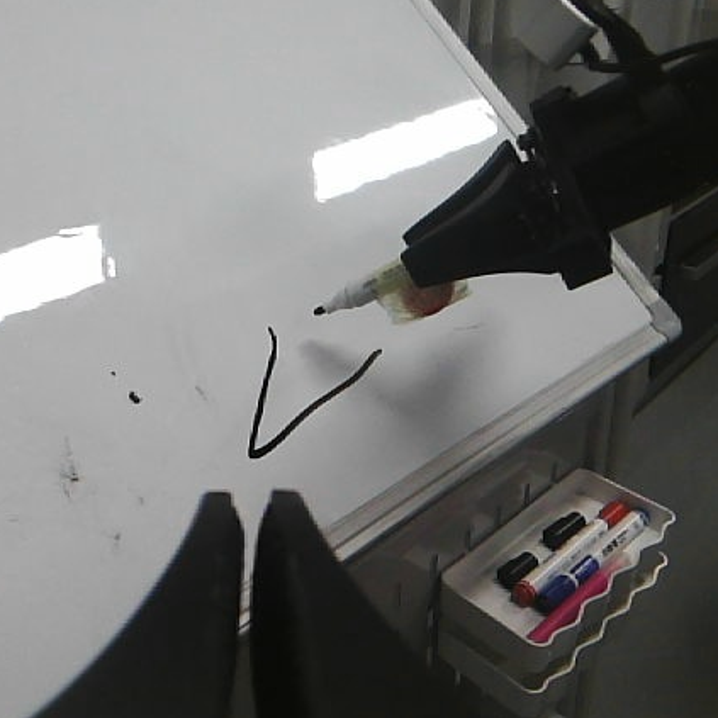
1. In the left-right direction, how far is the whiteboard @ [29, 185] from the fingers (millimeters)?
Left 114mm
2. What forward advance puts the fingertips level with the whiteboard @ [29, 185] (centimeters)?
~35.1cm
